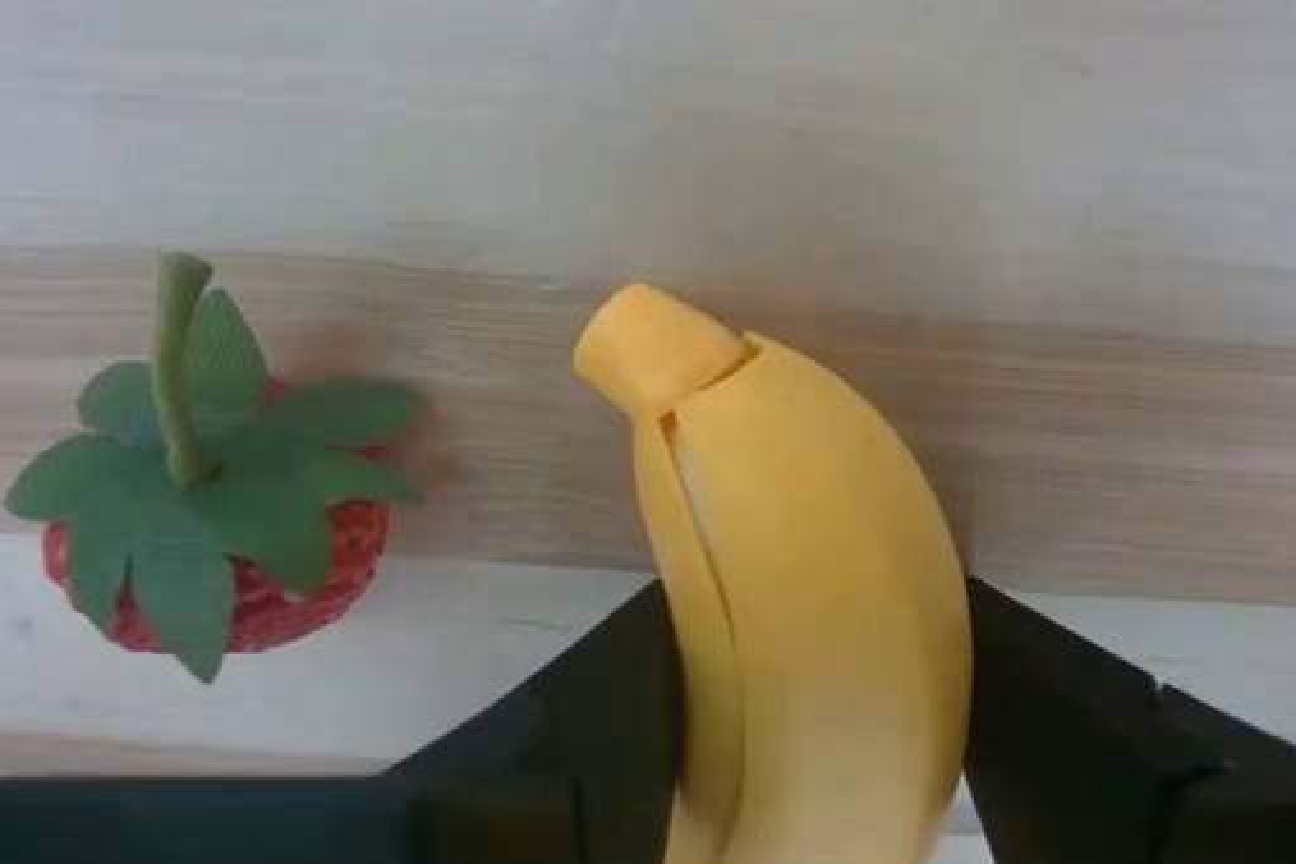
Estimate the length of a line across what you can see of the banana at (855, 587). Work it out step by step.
Physical size ≈ 2.8 cm
Opposite edges: (672, 615), (960, 572)
Apparent size = √((960 - 672)² + (615 - 572)²) = 291 px
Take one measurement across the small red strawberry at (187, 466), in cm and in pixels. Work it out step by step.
Physical size ≈ 3.4 cm
Opposite edges: (82, 396), (367, 586)
Apparent size = √((367 - 82)² + (586 - 396)²) = 343 px
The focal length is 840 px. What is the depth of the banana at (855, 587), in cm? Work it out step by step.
Distance = focal length × physical size / apparent size = 840 × 2.8 / 291 = 8.1 cm
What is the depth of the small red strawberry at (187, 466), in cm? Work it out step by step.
Distance = focal length × physical size / apparent size = 840 × 3.4 / 343 = 8.3 cm
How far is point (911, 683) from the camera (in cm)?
7.5
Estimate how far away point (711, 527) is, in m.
0.07
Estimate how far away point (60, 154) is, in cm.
9.2
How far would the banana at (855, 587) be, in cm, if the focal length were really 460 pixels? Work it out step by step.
Distance = focal length × physical size / apparent size = 460 × 2.8 / 291 = 4.4 cm
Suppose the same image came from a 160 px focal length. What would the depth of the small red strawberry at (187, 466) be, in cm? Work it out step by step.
Distance = focal length × physical size / apparent size = 160 × 3.4 / 343 = 1.6 cm
